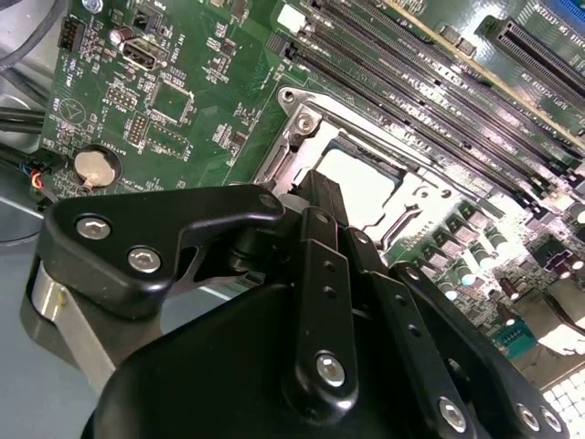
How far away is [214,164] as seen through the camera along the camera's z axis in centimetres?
18.2

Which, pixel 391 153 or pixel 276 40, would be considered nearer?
pixel 276 40

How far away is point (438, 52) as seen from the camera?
0.489 ft

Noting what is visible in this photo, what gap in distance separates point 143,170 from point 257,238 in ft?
0.353

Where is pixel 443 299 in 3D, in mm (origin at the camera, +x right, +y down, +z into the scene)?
(47, 25, 110)

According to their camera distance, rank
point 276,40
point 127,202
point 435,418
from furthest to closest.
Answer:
point 276,40
point 127,202
point 435,418

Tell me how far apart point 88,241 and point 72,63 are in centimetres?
13.1

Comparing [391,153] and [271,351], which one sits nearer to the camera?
[271,351]

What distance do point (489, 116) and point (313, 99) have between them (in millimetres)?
80

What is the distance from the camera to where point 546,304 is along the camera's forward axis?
0.207m

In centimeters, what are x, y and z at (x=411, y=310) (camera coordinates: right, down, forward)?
(3.0, 2.3, 9.0)

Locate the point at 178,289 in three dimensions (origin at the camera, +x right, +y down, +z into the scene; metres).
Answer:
(-0.029, 0.018, 0.093)

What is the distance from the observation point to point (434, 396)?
0.066m

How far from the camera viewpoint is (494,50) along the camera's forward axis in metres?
0.151

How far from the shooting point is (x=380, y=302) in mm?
89

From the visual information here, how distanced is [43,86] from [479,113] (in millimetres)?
211

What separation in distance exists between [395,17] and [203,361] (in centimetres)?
14.4

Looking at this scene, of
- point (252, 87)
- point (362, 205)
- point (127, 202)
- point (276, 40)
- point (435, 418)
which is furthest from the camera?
point (362, 205)

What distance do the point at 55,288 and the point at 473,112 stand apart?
0.169 metres

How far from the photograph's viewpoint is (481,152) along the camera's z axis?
0.562 ft

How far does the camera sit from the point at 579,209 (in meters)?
0.182

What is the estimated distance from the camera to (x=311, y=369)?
6.1 cm

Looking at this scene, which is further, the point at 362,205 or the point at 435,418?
the point at 362,205
